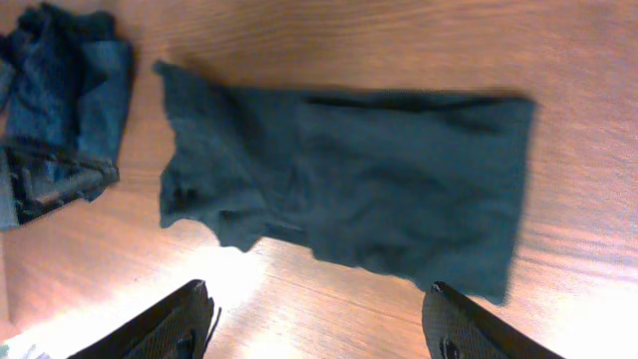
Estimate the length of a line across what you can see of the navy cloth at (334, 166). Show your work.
Real size ≈ 14.8 cm
Endpoints: (323, 259), (343, 92)
Size in pixels = √((343 - 323)² + (259 - 92)²) = 168 px
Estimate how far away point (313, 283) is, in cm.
31.6
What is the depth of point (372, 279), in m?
0.284
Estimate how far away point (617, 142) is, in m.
0.196
